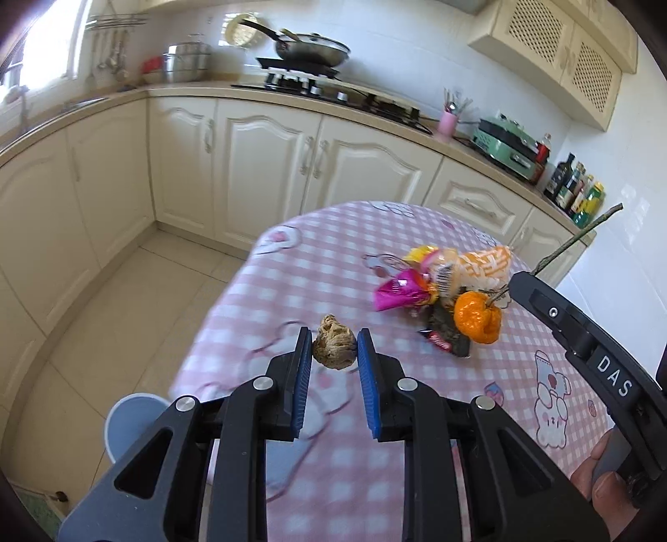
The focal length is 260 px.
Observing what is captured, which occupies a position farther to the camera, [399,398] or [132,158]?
[132,158]

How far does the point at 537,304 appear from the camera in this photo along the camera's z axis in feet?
0.370

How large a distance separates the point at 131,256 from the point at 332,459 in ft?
4.534

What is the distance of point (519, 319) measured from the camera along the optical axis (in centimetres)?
28.0

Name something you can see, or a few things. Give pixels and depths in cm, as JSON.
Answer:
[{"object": "brown shell", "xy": [334, 348], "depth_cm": 12.3}, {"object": "cupboards", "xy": [250, 166], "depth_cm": 88.4}, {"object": "table", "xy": [292, 267], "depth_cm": 24.7}]

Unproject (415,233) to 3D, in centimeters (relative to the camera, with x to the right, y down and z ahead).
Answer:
(11.9, -5.6, 35.8)

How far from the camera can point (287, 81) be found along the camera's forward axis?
85.9 centimetres

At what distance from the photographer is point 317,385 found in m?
0.168

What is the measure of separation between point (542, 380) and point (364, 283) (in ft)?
0.824

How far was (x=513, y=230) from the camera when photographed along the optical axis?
2.649 feet

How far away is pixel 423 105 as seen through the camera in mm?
1056

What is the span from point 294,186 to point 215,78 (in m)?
1.005

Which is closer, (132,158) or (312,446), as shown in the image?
(312,446)

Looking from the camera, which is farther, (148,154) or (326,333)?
(148,154)

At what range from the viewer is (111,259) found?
890 mm

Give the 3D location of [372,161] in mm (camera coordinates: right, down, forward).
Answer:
(129, -362, 789)

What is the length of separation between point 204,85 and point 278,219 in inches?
26.70

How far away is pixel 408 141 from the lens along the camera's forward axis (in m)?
0.718
